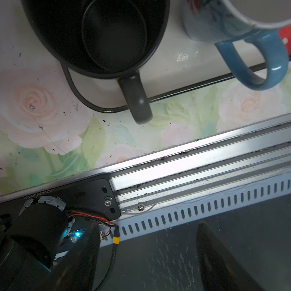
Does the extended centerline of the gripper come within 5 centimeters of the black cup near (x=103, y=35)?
Nope.
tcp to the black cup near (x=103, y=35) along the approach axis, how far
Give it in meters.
0.14 meters.
